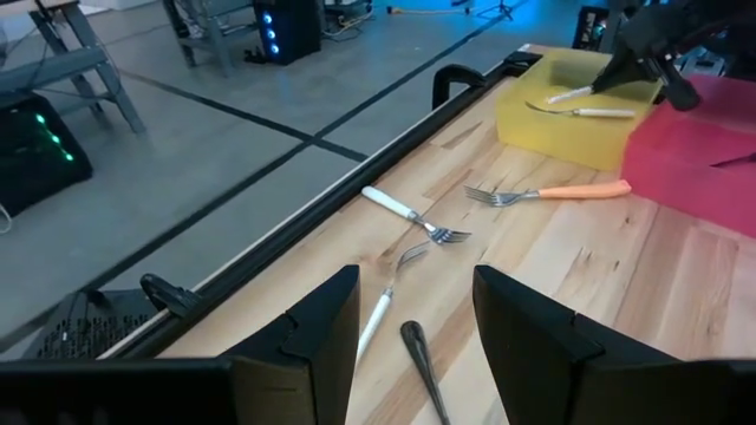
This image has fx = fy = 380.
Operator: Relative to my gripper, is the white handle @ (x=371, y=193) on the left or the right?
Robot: left
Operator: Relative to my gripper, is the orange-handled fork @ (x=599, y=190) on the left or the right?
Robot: right
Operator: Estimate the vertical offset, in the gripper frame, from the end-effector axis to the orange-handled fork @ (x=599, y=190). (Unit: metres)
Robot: down by 0.074 metres
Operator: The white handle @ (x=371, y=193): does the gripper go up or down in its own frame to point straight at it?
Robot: down
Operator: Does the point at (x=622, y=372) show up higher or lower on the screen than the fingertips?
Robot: lower
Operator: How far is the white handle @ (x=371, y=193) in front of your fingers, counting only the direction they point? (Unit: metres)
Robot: about 0.386 metres
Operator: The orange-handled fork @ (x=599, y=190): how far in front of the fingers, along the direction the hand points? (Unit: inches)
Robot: about 13.9 inches
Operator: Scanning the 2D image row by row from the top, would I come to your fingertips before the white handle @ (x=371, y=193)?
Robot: no
